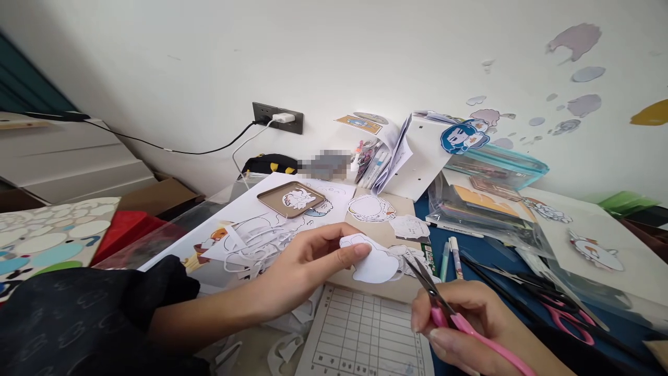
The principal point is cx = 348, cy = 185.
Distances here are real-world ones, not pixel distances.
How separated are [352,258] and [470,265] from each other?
0.26 m

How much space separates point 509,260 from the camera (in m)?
0.30

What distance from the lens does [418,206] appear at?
39.2cm

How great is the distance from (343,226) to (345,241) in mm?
18

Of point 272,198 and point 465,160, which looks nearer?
point 272,198

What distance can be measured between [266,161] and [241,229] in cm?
42.8

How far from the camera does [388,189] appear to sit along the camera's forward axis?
393 mm

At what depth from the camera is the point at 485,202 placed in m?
0.32

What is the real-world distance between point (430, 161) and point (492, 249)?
251 millimetres

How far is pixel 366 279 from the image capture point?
0.14 meters

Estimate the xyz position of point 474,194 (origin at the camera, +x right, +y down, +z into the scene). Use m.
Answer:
(0.256, 0.025, 0.337)

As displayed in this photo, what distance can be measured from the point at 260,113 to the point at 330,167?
36.3 cm

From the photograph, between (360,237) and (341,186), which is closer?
(360,237)

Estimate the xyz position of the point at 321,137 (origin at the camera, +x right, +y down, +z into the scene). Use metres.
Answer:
(-0.089, -0.209, 0.547)

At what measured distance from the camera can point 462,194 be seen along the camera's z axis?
330 mm

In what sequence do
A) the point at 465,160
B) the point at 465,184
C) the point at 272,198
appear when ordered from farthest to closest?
the point at 465,160, the point at 465,184, the point at 272,198

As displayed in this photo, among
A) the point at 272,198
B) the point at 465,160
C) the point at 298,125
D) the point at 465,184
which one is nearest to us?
the point at 272,198

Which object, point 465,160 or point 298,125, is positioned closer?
point 465,160

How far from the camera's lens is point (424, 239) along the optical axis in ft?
0.93

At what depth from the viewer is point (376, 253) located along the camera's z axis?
139 millimetres

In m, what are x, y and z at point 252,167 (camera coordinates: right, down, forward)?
(-0.361, -0.090, 0.623)

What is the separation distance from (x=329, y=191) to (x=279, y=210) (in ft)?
0.39

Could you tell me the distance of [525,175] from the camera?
0.39m
